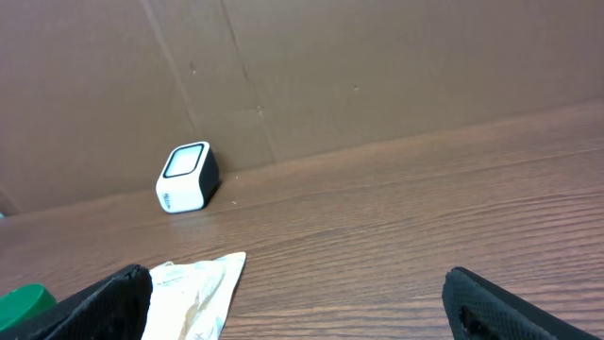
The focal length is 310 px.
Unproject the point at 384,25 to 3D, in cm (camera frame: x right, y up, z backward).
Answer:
(14.5, 24.3, -51.9)

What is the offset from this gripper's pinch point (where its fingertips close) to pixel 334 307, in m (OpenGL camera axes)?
(0.035, -0.100, -0.203)

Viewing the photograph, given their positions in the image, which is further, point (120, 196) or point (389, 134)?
point (120, 196)

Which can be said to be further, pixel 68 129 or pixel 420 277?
pixel 68 129

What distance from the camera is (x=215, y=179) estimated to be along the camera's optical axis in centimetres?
61.1

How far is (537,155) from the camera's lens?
0.431 meters

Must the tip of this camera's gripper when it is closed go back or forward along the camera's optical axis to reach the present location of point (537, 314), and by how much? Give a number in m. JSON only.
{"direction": "back", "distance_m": 0.031}

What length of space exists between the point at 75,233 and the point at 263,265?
46.5 cm

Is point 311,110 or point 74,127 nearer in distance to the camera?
point 311,110

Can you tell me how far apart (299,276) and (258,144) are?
1.175 ft

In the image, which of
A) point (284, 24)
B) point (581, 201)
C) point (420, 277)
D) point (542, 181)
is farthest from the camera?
point (284, 24)

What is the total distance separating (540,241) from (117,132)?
76.6 centimetres

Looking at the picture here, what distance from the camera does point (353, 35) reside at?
1.740 feet

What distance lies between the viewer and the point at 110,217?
634 millimetres

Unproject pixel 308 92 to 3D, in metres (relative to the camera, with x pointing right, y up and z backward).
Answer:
(0.017, 0.146, -0.585)

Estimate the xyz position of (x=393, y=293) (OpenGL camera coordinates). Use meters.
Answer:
(0.090, -0.120, -0.294)

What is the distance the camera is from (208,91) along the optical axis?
23.93 inches

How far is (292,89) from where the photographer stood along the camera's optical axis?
0.586 meters

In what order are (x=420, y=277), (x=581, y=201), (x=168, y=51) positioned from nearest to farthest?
(x=420, y=277)
(x=581, y=201)
(x=168, y=51)

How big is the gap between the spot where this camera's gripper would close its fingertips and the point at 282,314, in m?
0.241

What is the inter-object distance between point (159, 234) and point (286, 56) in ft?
1.258

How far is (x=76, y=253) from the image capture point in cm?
53.2

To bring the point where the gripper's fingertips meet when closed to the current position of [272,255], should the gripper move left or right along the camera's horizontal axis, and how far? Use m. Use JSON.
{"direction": "left", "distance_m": 0.034}

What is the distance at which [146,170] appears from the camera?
71.8cm

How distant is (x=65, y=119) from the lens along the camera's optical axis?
27.01 inches

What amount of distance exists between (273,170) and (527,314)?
57.0 cm

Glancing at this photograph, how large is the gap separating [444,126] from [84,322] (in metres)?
0.619
